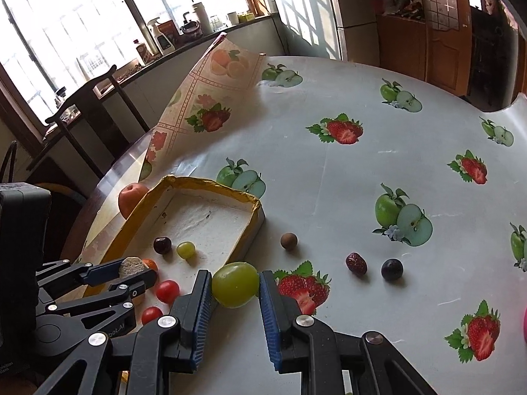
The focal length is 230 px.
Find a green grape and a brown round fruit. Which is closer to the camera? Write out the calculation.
Green grape: at (234, 287), depth ≈ 11.5 cm
Brown round fruit: at (355, 263), depth ≈ 23.9 cm
Compare the depths: 11.5 < 23.9
Answer: green grape
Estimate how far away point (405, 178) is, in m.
0.271
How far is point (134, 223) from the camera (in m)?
0.364
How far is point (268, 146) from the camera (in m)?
0.375
